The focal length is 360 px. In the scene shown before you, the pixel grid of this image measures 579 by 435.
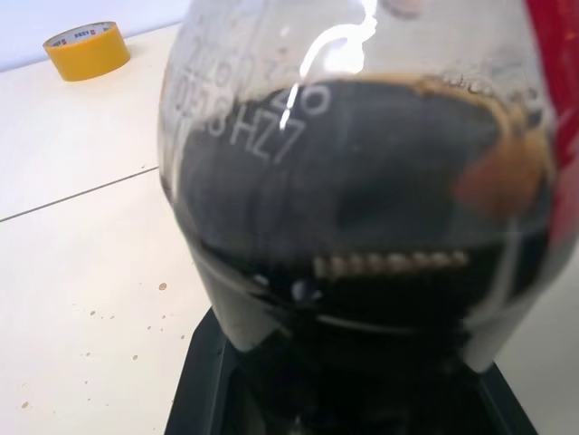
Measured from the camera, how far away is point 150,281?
0.589 feet

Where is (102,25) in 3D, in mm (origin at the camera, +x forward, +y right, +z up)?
(422, -222, 234)

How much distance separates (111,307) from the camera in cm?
17.2

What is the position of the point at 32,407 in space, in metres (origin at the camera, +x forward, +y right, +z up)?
(0.142, -0.103, -0.075)

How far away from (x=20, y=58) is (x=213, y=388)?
1.977ft

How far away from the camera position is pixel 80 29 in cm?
43.1

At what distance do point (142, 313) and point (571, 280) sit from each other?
191 mm

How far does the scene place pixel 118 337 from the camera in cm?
16.0

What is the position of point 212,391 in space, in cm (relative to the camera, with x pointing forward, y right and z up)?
(6.0, -1.3, -2.9)

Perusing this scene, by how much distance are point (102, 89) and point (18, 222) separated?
210 mm

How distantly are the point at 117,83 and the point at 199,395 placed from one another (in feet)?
1.355

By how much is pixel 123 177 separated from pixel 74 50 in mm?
234

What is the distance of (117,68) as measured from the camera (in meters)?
0.417

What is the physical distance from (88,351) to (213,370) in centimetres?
12.2

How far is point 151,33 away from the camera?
493 mm

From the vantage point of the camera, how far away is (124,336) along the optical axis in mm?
160

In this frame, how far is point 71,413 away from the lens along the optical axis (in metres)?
0.138

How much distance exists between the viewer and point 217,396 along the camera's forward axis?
5.9 centimetres
